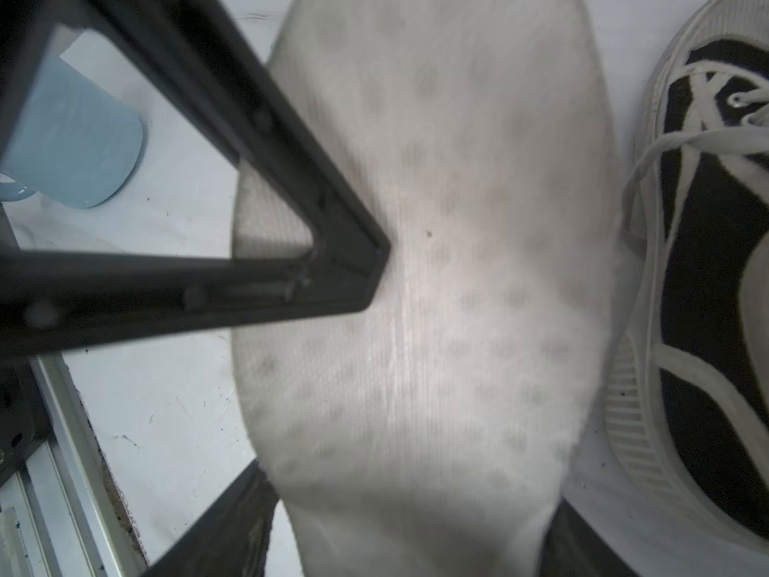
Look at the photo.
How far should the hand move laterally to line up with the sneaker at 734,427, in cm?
Approximately 10.9cm right.
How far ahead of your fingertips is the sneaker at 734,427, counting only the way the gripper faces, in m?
0.011m or so.
